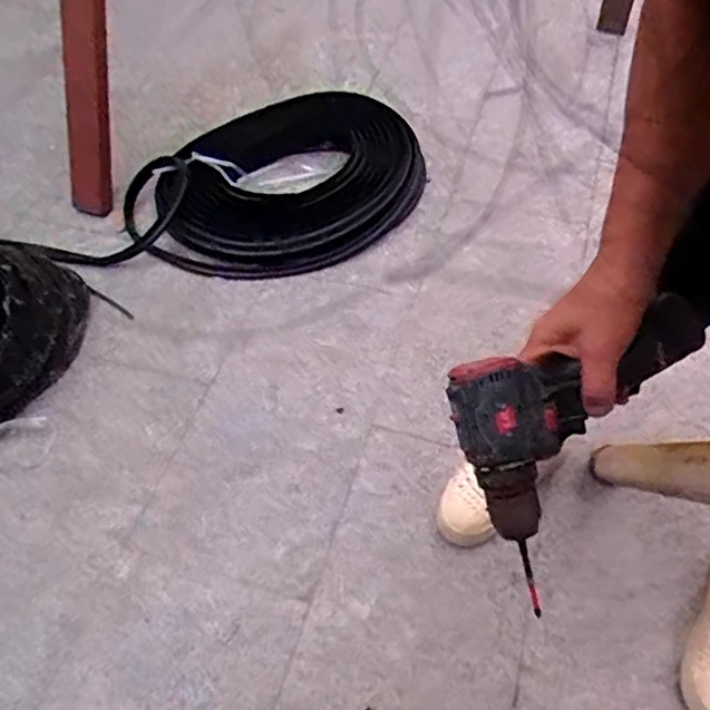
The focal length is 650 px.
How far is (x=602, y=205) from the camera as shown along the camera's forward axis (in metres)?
1.466

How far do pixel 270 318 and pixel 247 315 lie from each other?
0.046 meters

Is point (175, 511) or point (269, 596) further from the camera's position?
point (175, 511)

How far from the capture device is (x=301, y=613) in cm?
91.0

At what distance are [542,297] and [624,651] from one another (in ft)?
2.113

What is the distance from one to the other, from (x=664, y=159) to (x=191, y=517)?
0.820 m

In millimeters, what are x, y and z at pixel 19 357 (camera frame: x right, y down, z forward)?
(-570, 4, 1121)

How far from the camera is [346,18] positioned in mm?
1915

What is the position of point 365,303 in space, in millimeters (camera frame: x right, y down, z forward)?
(19, -96, 1223)

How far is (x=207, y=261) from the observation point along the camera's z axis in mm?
1310

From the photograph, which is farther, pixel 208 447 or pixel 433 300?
pixel 433 300

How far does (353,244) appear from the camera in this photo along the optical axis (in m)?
1.335

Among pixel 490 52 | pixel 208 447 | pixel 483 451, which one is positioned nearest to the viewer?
pixel 483 451

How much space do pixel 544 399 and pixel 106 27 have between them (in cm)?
138.7

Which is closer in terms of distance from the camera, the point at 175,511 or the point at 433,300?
the point at 175,511

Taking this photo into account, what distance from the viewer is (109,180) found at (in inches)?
60.15

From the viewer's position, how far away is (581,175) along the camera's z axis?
1515 millimetres

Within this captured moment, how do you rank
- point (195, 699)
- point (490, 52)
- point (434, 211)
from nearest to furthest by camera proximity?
point (195, 699) < point (434, 211) < point (490, 52)

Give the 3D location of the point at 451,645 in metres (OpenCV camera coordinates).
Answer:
(0.131, 0.391, 0.877)

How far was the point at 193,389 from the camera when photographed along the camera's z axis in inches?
45.08

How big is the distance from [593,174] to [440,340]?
0.669 metres

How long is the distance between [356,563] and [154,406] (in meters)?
0.448

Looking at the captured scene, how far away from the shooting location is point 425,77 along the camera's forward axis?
5.684ft
